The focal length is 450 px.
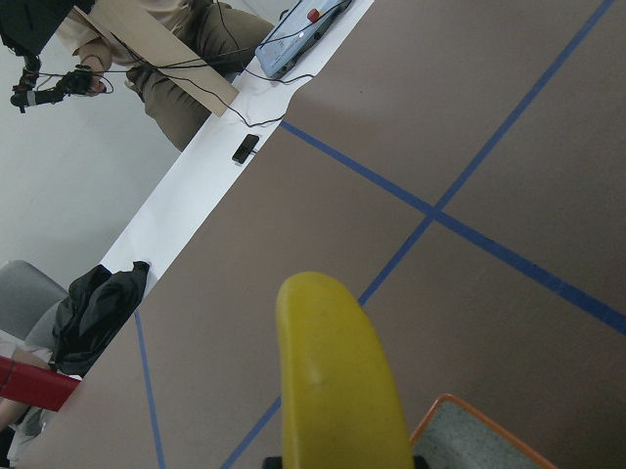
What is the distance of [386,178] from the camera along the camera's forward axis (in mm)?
491

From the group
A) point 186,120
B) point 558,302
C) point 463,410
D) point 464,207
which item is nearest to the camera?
point 463,410

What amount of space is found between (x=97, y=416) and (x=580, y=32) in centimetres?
78.0

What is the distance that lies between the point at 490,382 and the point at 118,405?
0.552m

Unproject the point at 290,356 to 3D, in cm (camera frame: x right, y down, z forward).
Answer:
(-0.8, 4.0, 15.3)

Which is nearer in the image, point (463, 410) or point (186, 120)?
point (463, 410)

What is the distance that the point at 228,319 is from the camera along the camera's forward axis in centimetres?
56.9

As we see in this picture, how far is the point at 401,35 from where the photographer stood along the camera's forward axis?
2.012 feet

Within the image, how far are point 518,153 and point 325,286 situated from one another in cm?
28.5

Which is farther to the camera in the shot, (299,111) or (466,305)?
(299,111)

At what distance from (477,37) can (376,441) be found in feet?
1.619

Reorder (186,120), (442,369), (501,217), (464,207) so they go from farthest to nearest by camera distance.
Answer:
(186,120) → (464,207) → (501,217) → (442,369)

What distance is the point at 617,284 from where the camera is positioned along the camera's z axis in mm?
286

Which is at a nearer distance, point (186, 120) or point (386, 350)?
point (386, 350)

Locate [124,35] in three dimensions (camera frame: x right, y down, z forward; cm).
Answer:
(-47.1, -50.2, 113.2)

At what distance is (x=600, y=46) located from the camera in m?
0.384

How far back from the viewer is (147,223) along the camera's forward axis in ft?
4.219

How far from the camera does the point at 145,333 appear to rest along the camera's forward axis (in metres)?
0.710

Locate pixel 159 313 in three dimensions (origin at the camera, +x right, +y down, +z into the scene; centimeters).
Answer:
(-23.9, 12.0, 70.9)

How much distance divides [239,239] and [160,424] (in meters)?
0.257

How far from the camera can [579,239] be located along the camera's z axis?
316mm

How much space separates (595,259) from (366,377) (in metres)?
0.237

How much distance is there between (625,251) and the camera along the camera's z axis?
29.2cm
